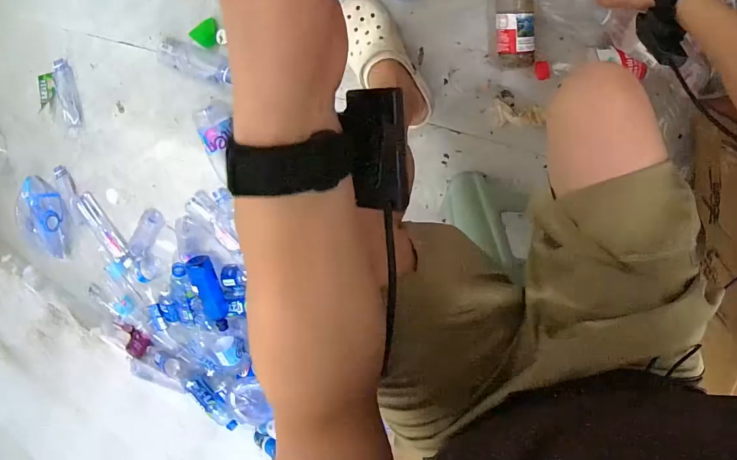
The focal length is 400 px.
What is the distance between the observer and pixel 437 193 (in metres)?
0.755

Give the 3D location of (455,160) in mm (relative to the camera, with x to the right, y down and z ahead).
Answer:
(157, -125, 706)

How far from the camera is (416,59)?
625mm

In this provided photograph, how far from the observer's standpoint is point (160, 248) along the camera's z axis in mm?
899

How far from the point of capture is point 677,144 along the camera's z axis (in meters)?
0.599

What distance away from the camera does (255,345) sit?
240 millimetres

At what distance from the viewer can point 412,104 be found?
1.968ft

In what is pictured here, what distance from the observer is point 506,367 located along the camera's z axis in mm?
369

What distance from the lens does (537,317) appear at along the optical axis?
0.389 m

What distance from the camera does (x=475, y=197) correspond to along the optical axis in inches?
26.69

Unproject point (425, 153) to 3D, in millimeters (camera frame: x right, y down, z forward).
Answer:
(102, -138, 713)
